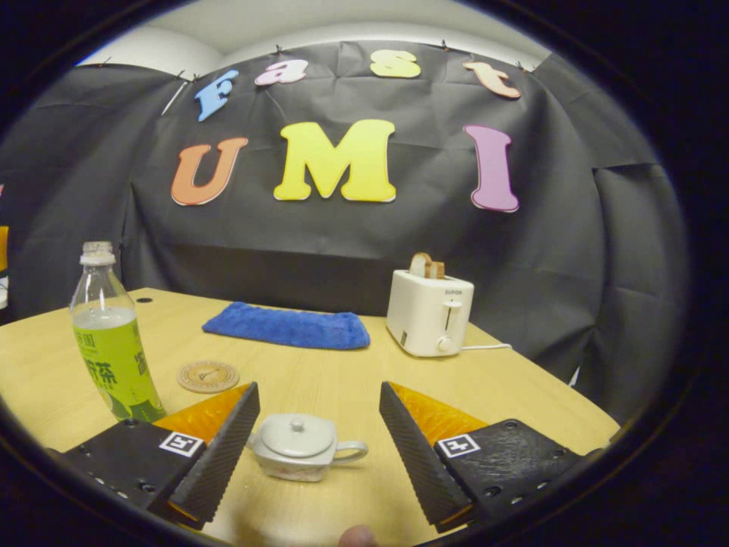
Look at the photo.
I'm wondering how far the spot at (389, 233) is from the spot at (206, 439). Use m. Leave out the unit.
0.628
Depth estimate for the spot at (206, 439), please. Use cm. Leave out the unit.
6.2
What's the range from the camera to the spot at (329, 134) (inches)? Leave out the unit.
25.0
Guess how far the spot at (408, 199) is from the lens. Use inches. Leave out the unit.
24.8
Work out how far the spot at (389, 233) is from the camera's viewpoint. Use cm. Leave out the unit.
64.2
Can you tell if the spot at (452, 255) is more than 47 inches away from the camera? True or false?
False.
